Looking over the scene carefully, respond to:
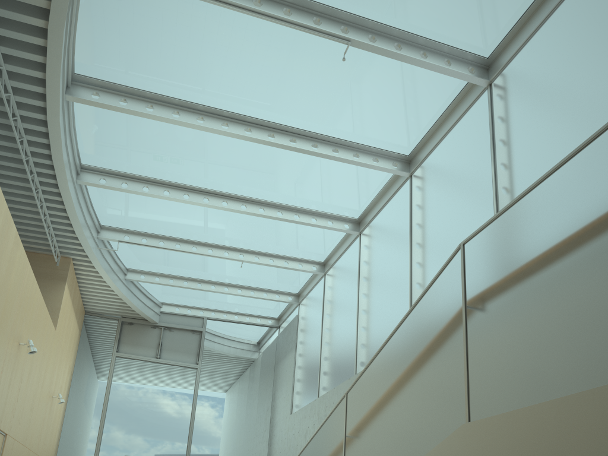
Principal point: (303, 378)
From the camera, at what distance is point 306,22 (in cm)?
492

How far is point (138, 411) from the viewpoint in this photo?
38.5ft

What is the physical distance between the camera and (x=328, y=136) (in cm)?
670

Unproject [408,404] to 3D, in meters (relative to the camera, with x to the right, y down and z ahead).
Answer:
(0.64, 0.16, 3.06)

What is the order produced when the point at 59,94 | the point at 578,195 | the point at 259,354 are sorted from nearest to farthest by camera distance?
1. the point at 578,195
2. the point at 59,94
3. the point at 259,354

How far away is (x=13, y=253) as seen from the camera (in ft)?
18.6

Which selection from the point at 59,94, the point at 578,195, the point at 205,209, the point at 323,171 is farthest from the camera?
the point at 205,209

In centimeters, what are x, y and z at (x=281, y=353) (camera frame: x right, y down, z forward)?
(-57, -64, 1268)

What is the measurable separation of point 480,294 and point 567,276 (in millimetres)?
551

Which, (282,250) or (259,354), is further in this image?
(259,354)

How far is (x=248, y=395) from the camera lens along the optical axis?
12.7 meters

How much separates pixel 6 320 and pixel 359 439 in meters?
4.50

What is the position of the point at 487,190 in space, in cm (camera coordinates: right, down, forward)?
(194, -199, 532)

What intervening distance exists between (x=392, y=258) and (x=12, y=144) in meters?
5.11

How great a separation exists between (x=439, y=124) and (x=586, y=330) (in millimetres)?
5575

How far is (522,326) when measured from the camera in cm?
221

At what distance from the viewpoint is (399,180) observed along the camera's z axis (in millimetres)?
7429

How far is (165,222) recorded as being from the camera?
8829 mm

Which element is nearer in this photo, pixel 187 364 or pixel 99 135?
pixel 99 135

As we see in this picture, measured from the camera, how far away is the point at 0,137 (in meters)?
6.13

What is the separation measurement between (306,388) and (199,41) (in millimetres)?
6375

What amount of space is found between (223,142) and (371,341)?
3461 millimetres

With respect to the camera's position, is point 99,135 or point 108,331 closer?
point 99,135
